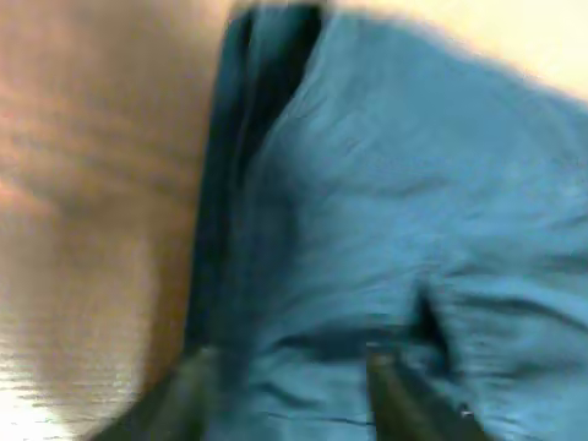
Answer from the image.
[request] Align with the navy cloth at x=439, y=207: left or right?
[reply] right
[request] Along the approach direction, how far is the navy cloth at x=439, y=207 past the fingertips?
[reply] 5.0 in
